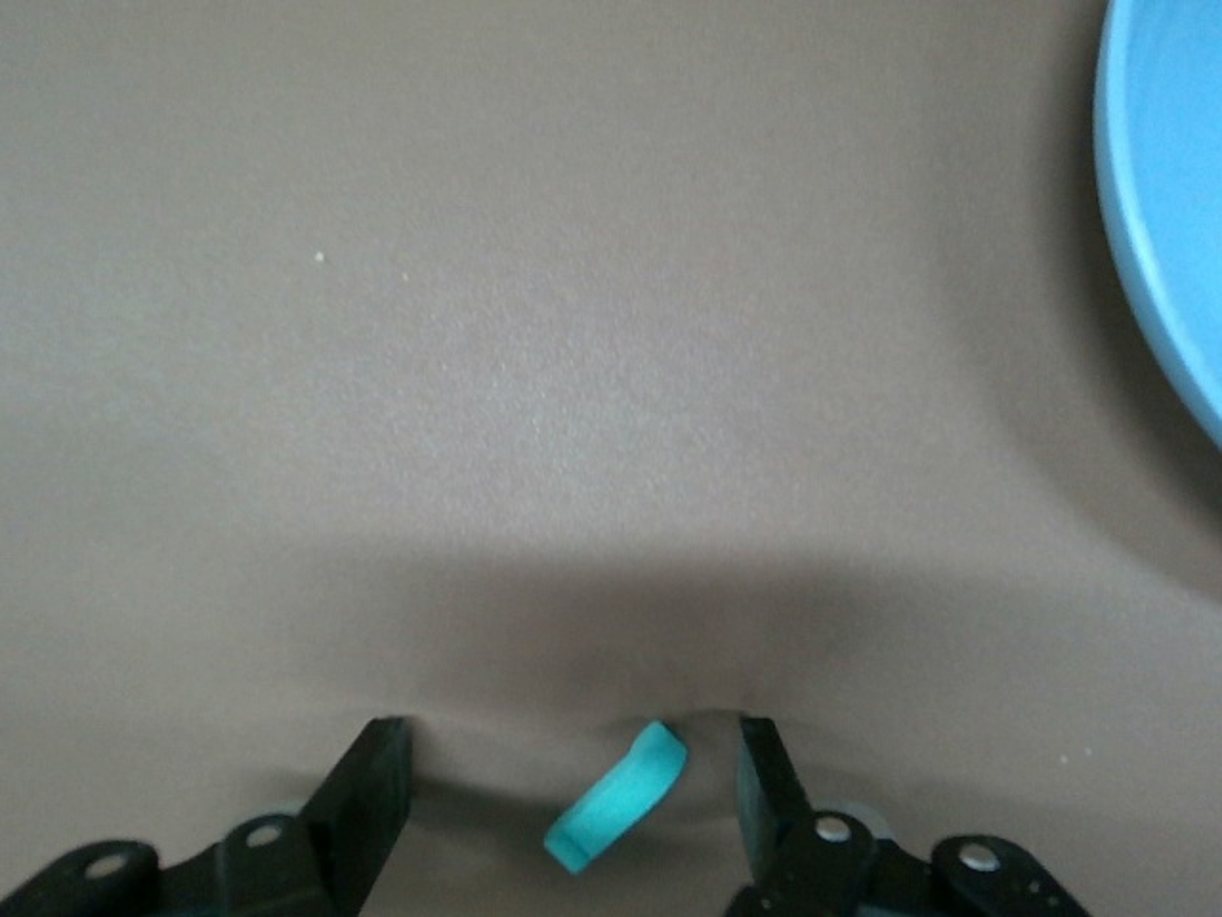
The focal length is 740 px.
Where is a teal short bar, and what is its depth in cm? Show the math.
Pixel: (617, 791)
Edge pixels: (558, 863), (679, 737)
Span in pixels = √((679 - 558)² + (863 - 737)²) = 175 px
Actual span ≈ 3.3 cm
Distance = focal length × actual span / span in pixels = 740 × 3.3 / 175 = 14.0 cm
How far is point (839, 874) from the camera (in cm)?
10.0
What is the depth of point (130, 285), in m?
0.161
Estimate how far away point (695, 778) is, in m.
0.152
